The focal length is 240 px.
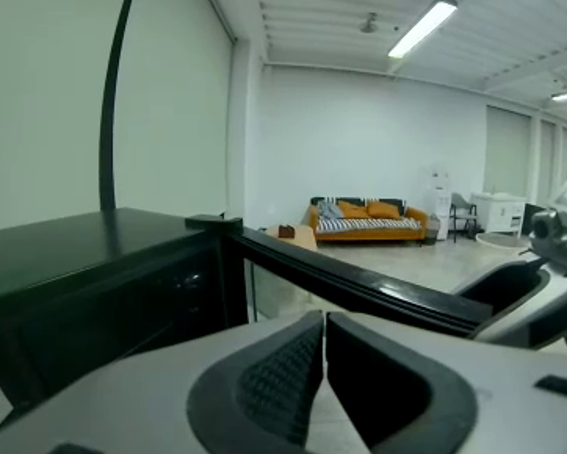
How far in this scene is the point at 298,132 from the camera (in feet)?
11.69

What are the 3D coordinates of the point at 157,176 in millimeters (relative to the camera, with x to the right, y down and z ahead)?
(-754, -285, 1337)

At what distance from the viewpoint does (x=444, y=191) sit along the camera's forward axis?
3459 mm

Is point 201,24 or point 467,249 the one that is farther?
point 467,249

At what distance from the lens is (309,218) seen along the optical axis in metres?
3.63

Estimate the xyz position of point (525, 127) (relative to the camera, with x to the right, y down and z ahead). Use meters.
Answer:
(5.228, -2.066, 3.265)

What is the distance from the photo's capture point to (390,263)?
2.83m

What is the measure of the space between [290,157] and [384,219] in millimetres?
1790

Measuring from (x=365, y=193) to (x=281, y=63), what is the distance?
2.53m

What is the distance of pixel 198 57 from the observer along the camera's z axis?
1.59 meters

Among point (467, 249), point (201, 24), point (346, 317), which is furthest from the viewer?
point (467, 249)

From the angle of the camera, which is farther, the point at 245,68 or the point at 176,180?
the point at 245,68

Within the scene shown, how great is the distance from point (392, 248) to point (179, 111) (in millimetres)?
3197

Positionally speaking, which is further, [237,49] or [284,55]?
[284,55]

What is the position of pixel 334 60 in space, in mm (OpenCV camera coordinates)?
(730, -2616, 3109)

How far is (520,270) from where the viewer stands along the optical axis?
0.16 meters

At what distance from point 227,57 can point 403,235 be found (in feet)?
11.14

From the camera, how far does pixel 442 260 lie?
2786mm

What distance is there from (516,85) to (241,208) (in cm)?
524.7

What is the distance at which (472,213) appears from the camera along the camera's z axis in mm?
3604

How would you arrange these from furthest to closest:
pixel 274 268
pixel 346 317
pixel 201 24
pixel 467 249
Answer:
pixel 467 249 → pixel 201 24 → pixel 274 268 → pixel 346 317

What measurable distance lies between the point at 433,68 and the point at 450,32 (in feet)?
4.13

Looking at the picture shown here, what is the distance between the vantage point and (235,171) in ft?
8.87
